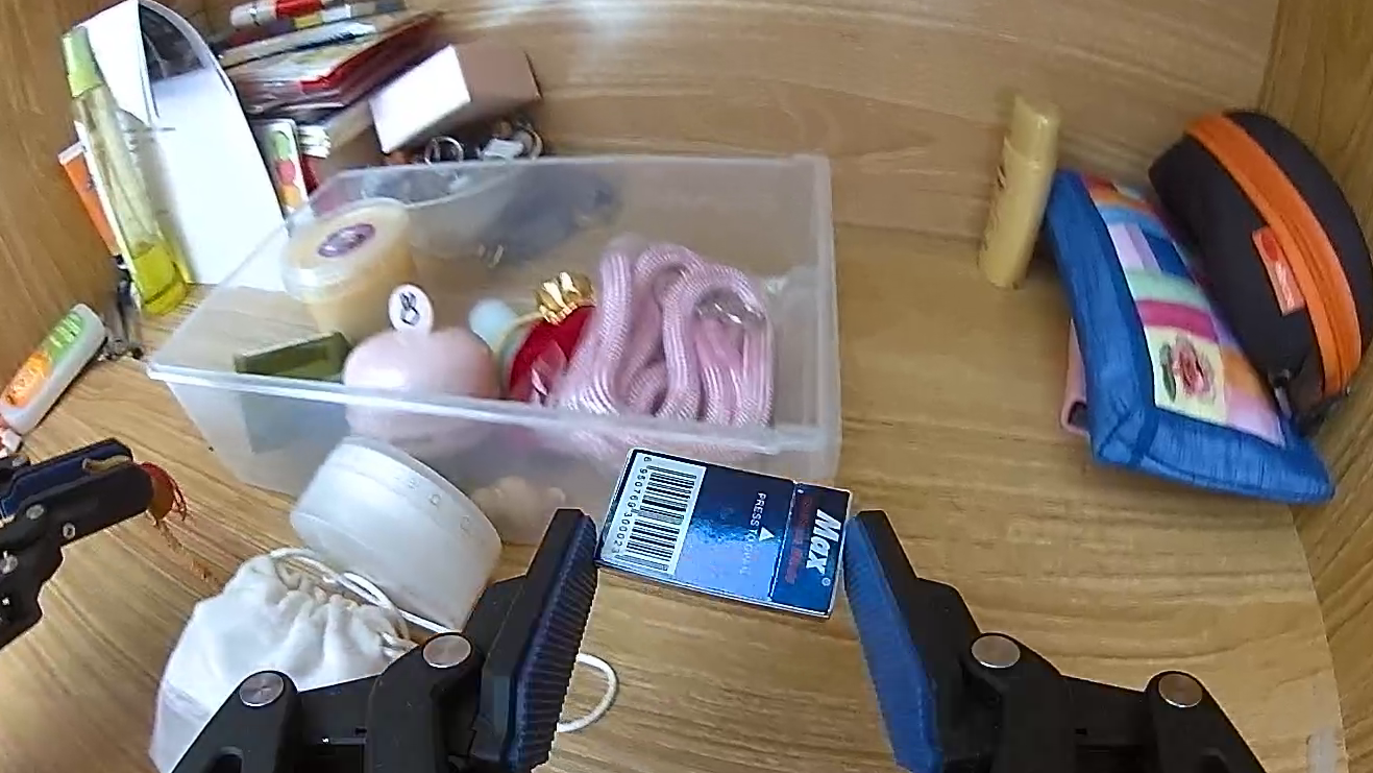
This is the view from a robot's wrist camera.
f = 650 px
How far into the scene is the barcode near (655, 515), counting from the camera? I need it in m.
about 0.120 meters
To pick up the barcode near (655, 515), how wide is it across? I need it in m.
about 0.014 meters
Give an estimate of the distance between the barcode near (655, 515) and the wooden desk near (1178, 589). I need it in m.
about 0.205 meters
